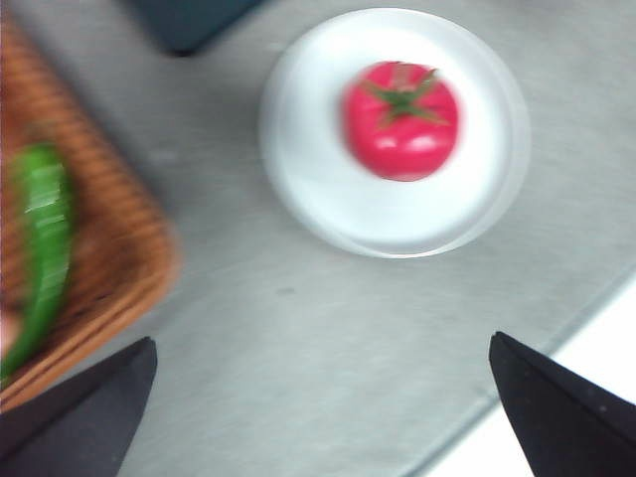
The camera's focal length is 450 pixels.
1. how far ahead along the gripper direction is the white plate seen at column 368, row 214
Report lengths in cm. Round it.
22 centimeters
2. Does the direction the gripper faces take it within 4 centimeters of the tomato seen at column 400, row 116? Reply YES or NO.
NO
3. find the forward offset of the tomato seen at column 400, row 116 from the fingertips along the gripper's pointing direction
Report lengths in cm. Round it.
21 centimeters
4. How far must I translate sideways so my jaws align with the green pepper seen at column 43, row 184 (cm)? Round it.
19 centimeters left
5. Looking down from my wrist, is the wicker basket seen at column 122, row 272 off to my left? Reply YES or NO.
YES
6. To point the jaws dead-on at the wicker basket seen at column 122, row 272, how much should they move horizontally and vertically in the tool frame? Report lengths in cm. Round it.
15 centimeters left, then 7 centimeters down
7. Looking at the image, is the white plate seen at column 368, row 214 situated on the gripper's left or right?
right
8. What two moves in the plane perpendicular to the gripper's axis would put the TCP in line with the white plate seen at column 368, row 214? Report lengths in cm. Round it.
3 centimeters right, then 3 centimeters down
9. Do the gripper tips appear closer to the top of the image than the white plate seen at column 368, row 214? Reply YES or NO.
NO
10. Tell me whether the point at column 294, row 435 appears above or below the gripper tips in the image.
below
